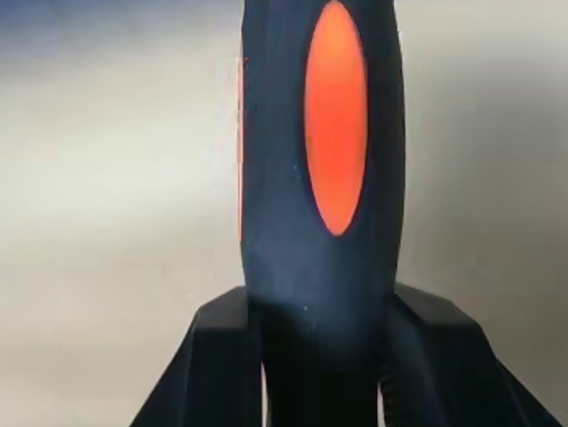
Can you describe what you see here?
A dark handle with an orange oval inlay stands upright between two black gripper fingers, in front of a blurry pale background.
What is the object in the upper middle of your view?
A dark handle with an orange inlay
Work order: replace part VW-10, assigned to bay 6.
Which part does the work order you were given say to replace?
The work order says to replace part VW-10.
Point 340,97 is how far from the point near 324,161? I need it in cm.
0.9cm
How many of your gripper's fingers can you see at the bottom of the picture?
Two gripper fingers are visible.
